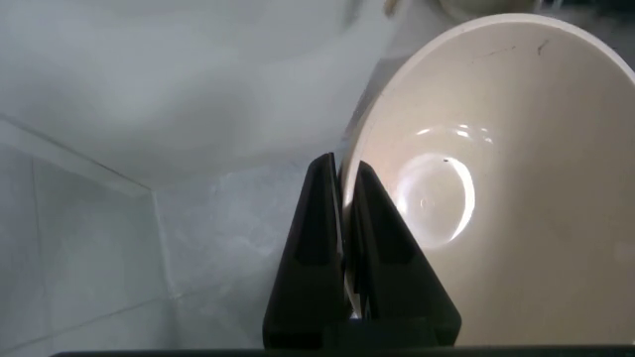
The spot at (505, 274) is at a depth of 17.2 cm.
The spot at (474, 160) appears at a camera distance of 17.7 cm.
The estimated distance from the spot at (474, 160) to the spot at (628, 181) is 6.4 cm.
From the viewpoint of this photo, the spot at (172, 342) is 66.9 cm away.
A straight line from the spot at (172, 342) to the spot at (505, 274) would be 70.1 cm long.
